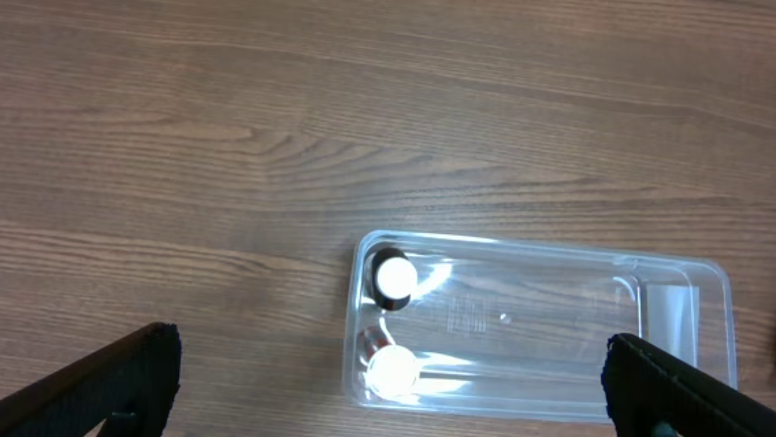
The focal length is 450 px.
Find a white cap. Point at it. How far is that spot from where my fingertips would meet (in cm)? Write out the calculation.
Where the fingertips would meet: pixel (386, 349), depth ≈ 9.5 cm
White cap: pixel (396, 271), depth ≈ 32.4 cm
Ahead = object depth - fingertip depth = 32.4 - 9.5 = 22.9 cm
Right of the fingertips ≈ 0.5 cm
Down from the fingertips ≈ 2.4 cm
Straight-line distance = √(ahead² + right² + down²) = √(22.9² + 0.5² + 2.4²) = 23.0 cm
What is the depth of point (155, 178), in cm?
42.8
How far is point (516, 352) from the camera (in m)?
0.439
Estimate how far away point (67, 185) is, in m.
0.417
